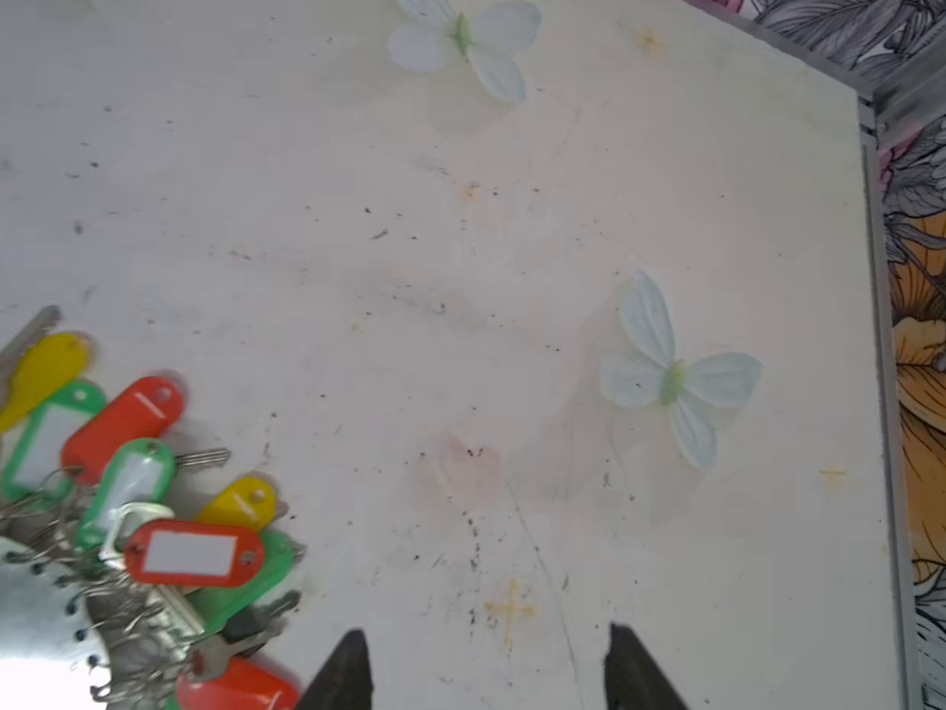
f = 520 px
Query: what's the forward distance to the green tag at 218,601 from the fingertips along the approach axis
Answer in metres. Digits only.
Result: 0.088
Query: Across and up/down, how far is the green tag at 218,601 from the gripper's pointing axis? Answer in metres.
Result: left by 0.108 / down by 0.090
